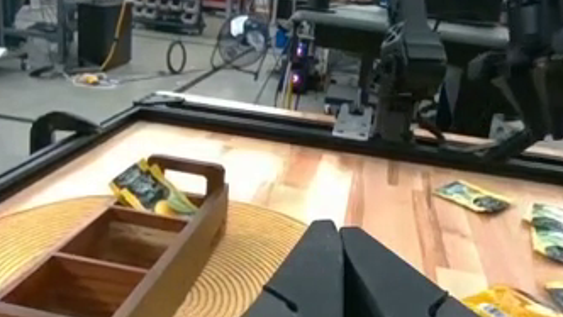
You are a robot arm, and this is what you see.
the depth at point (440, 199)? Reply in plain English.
Looking through the camera, point (440, 199) is about 0.61 metres away.
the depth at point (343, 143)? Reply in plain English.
Looking through the camera, point (343, 143) is about 0.74 metres away.
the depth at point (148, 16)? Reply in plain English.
Looking through the camera, point (148, 16) is about 4.57 metres away.
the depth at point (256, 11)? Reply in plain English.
Looking through the camera, point (256, 11) is about 4.46 metres away.
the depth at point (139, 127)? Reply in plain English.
Looking through the camera, point (139, 127) is about 0.73 metres away.
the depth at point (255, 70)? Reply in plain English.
Looking through the camera, point (255, 70) is about 3.90 metres away.
